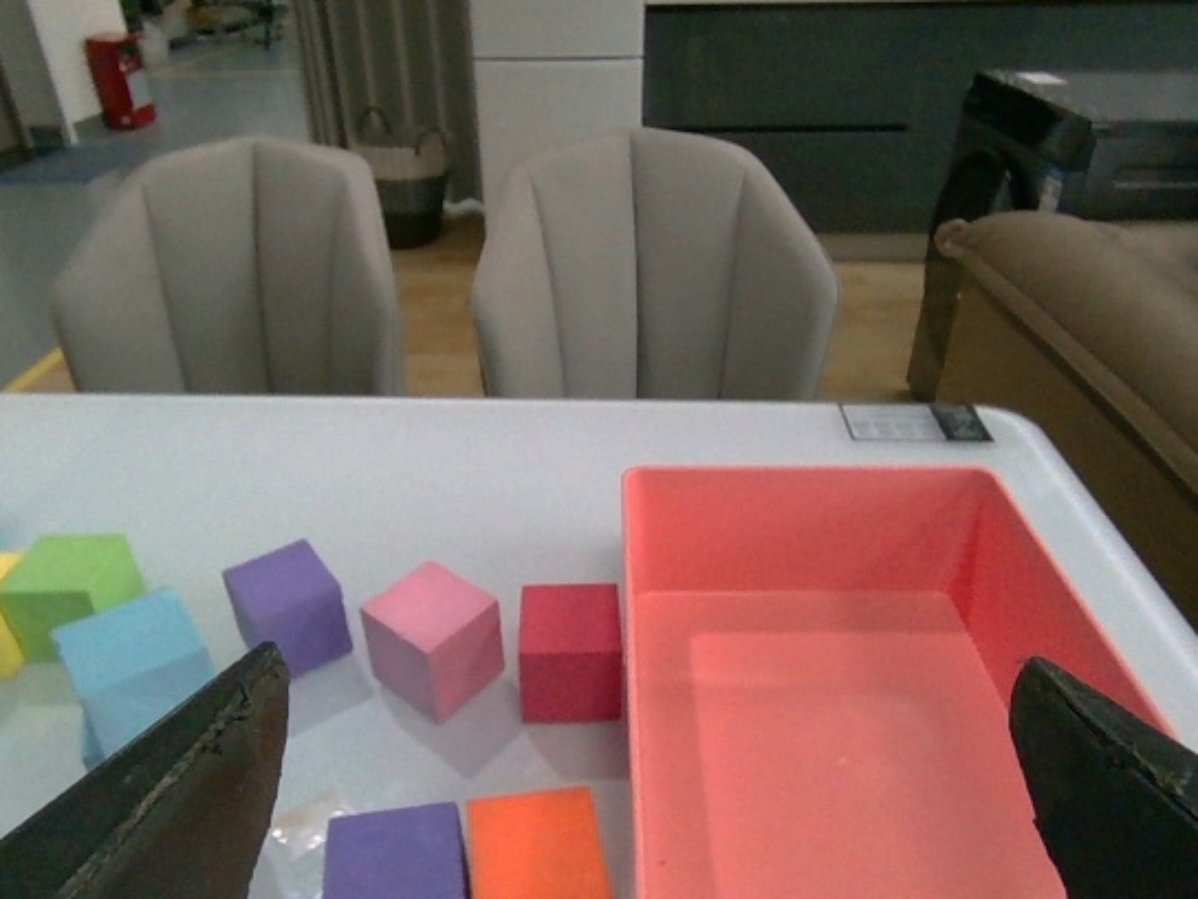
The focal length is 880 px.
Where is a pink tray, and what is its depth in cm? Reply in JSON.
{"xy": [837, 620], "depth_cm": 60.0}
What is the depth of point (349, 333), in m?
1.110
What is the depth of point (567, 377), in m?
1.125
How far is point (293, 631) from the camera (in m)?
0.552
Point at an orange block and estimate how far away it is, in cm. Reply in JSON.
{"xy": [540, 882], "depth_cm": 37.8}
